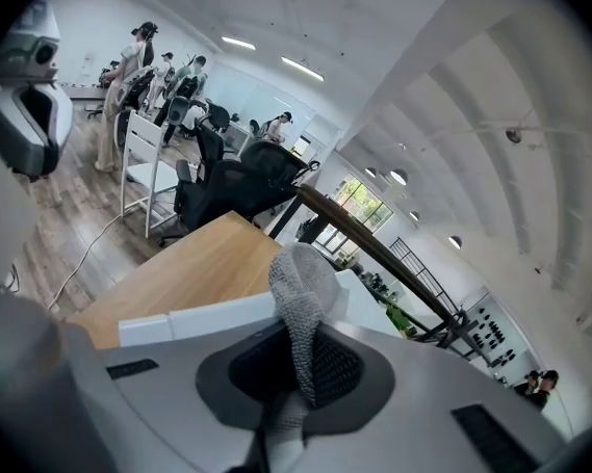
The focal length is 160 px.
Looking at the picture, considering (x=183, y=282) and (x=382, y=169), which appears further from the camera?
(x=382, y=169)

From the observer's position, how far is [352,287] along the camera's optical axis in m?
0.244

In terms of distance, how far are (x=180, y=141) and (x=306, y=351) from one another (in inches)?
177.50

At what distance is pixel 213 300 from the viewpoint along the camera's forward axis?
34.2cm

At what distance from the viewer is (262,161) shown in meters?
0.637

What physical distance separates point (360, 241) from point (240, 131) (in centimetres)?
513.3

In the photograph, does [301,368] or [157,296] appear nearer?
[301,368]

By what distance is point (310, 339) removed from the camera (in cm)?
8.4

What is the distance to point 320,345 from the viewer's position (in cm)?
7.9

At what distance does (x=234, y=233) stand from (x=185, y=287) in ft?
0.931

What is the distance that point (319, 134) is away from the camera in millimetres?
4564

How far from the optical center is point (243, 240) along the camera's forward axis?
0.571 meters

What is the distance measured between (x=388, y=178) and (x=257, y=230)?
6780 millimetres

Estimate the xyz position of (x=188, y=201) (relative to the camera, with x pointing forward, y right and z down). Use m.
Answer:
(0.930, -0.713, -0.237)

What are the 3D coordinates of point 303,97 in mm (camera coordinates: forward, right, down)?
(3768, 186, -4101)

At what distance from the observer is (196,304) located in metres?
0.309

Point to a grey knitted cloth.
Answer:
[302, 287]
